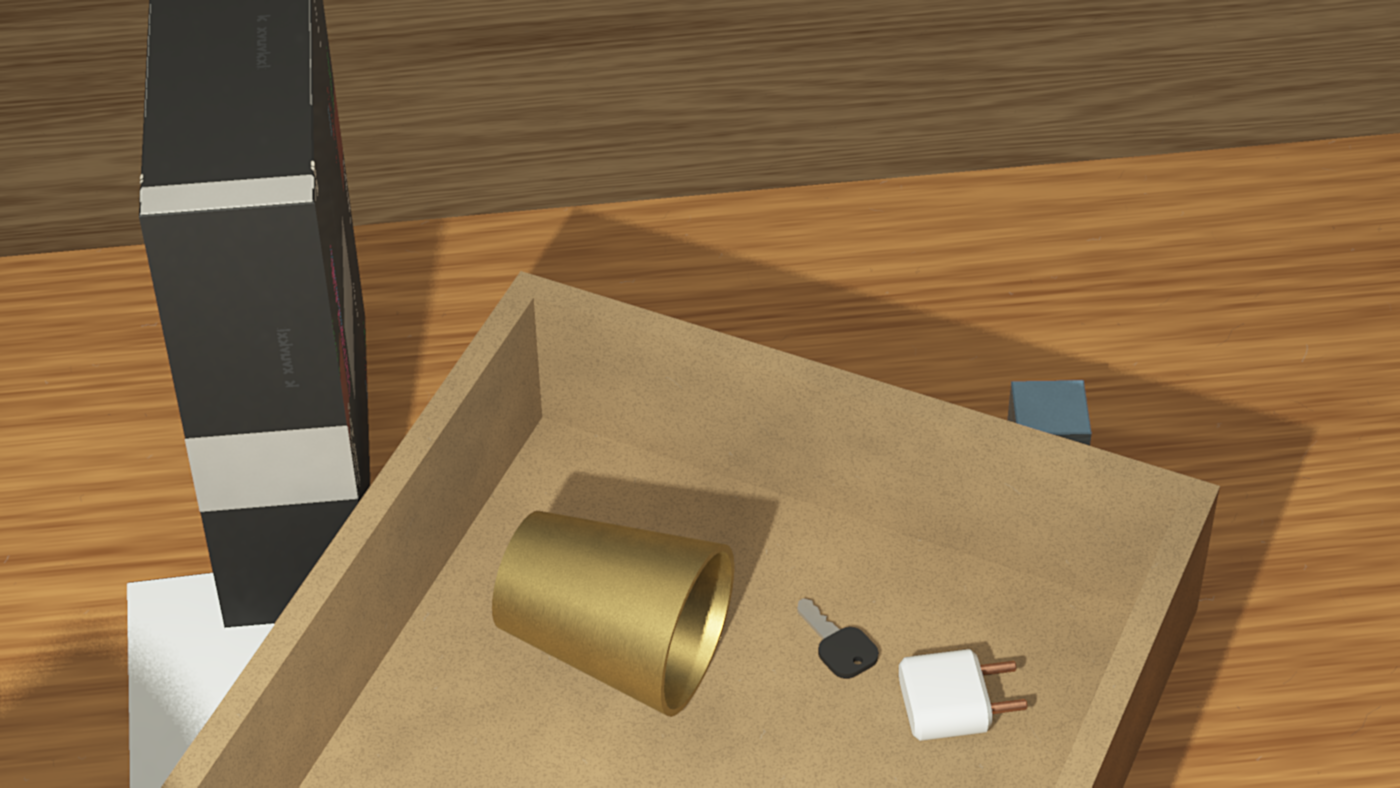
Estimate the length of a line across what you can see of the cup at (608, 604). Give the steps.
Real size ~ 5.8 cm
Edge pixels: (585, 673), (634, 528)
Size in pixels = sqrt((634 - 585)**2 + (673 - 528)**2) = 153 px
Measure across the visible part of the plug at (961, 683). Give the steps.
Real size ~ 3.4 cm
Edge pixels: (958, 651), (968, 734)
Size in pixels = sqrt((968 - 958)**2 + (734 - 651)**2) = 84 px
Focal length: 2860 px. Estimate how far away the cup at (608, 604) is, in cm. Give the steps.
Distance = focal length * real size / size in pixels = 2860 * 5.8 / 153 = 108.4 cm
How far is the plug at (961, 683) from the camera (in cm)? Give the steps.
Distance = focal length * real size / size in pixels = 2860 * 3.4 / 84 = 115.8 cm
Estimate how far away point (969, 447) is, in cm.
112.8
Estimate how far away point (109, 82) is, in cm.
270.3
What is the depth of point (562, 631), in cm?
109.1
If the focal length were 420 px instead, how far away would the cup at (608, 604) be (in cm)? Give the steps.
Distance = focal length * real size / size in pixels = 420 * 5.8 / 153 = 15.9 cm
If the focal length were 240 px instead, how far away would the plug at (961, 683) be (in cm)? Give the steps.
Distance = focal length * real size / size in pixels = 240 * 3.4 / 84 = 9.7 cm
